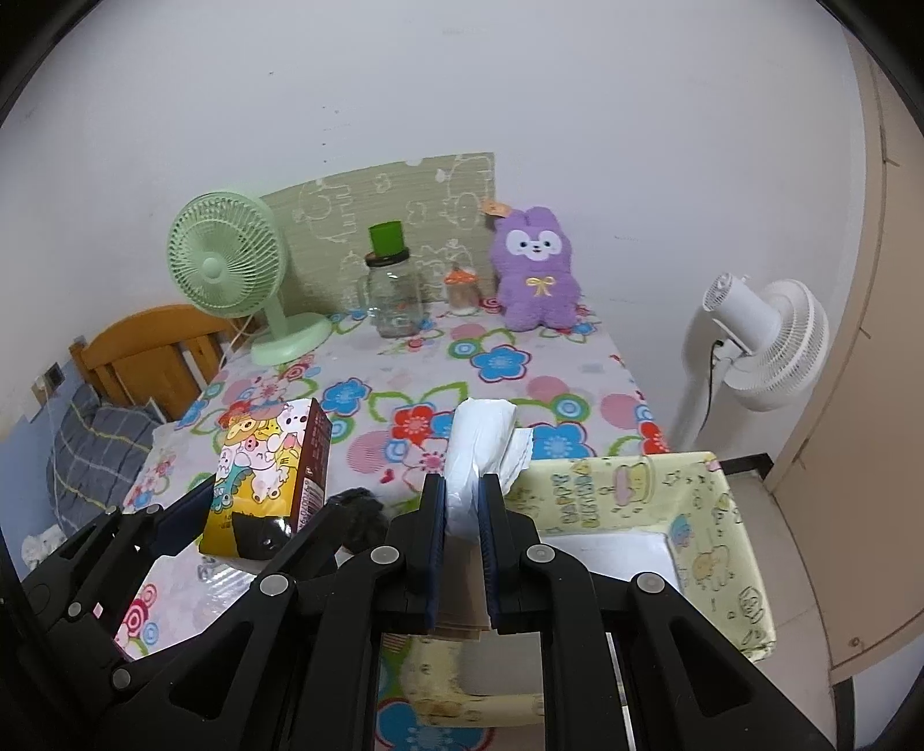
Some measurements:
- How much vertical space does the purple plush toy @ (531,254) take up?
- I'd say 0.154 metres.
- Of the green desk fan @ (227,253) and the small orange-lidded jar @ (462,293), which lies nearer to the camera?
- Going with the green desk fan.
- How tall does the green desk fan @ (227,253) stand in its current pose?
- Its top is 0.300 metres up.
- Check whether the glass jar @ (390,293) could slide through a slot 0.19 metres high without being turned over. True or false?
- True
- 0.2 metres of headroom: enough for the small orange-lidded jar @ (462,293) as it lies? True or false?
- True
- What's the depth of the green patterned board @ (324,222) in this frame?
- Its depth is about 0.591 metres.
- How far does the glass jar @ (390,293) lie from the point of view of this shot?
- It's roughly 0.534 metres from the lens.
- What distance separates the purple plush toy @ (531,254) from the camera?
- It's 0.524 metres away.
